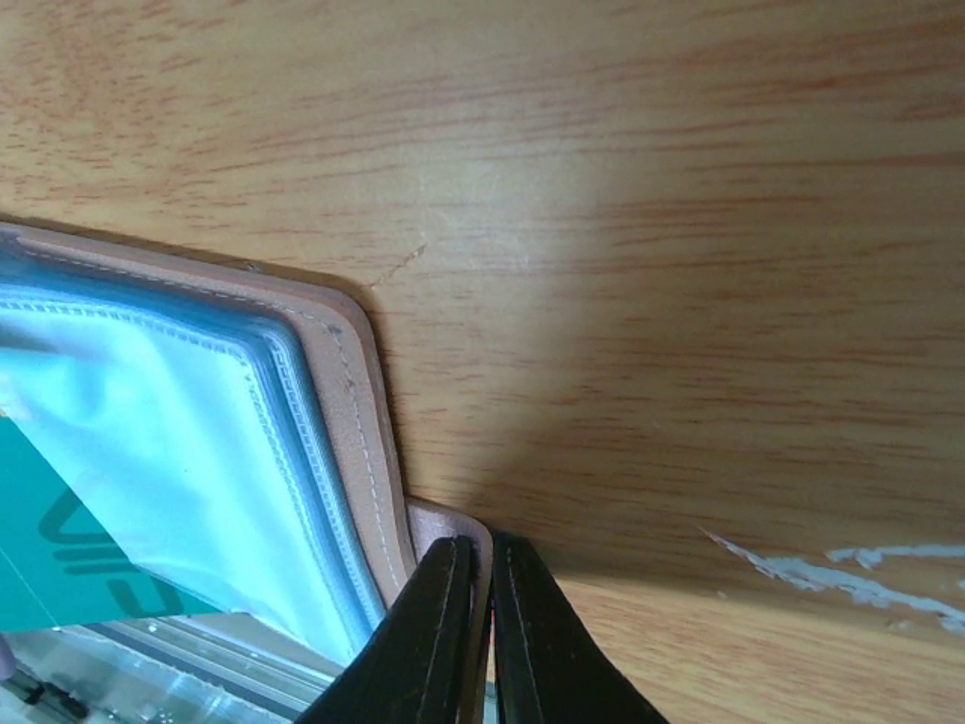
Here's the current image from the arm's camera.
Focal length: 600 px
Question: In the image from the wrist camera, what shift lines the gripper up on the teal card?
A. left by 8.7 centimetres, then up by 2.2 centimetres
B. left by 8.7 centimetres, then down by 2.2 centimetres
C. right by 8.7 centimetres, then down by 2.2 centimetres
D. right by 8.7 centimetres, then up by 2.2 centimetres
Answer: B

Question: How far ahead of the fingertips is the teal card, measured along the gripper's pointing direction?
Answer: 1.9 centimetres

